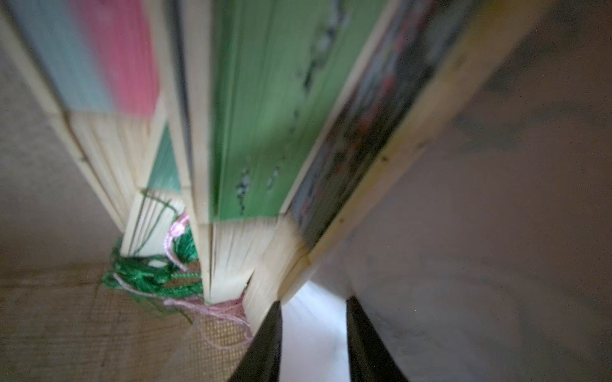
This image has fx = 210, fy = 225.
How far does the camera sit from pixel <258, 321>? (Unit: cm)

16.0 cm

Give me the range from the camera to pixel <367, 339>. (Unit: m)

0.071 m

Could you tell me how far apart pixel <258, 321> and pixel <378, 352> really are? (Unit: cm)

11.9 cm

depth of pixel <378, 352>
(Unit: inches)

2.6 in

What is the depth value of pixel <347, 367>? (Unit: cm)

10.8 cm

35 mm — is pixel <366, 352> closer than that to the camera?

no

